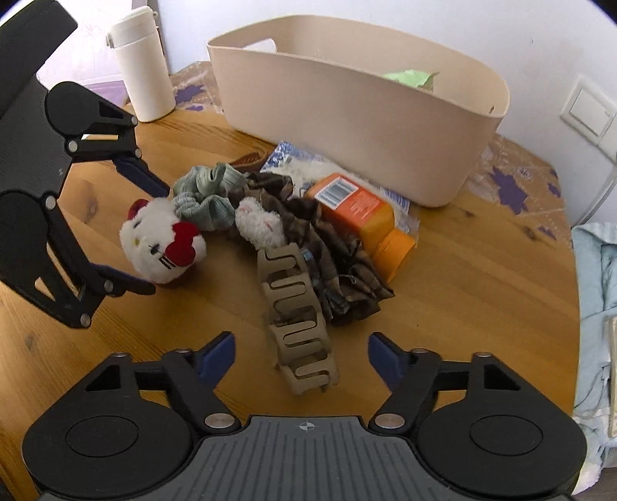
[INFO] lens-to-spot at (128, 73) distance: 235 millimeters
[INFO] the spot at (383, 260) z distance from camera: 177 millimeters
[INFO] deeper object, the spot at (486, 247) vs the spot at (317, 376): the spot at (486, 247)
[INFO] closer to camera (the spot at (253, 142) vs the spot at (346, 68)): the spot at (346, 68)
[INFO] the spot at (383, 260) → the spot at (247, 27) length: 301 millimeters
